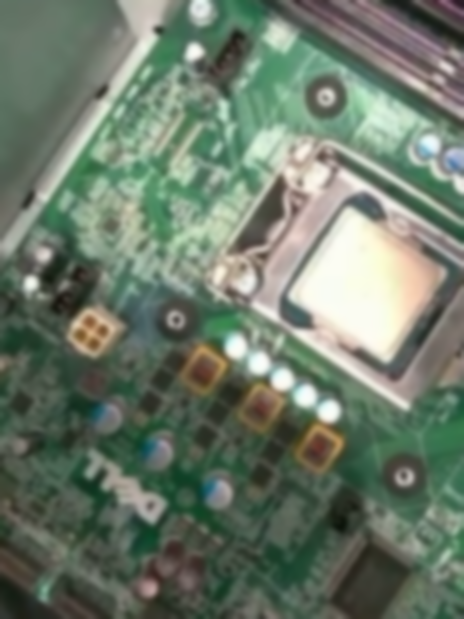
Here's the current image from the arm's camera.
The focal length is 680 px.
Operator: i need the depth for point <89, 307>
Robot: 19.1 centimeters.
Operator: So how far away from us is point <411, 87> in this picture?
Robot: 17.8 centimeters.
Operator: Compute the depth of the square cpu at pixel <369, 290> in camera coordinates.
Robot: 18.0 centimeters.
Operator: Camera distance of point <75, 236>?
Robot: 19.2 centimeters.
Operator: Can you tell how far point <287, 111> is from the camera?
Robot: 18.6 centimeters.
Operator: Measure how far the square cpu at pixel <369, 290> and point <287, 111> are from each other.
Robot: 5.5 centimeters.
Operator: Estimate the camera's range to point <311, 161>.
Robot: 18.2 centimeters.
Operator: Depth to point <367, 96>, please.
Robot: 18.4 centimeters.
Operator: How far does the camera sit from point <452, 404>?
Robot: 18.4 centimeters.
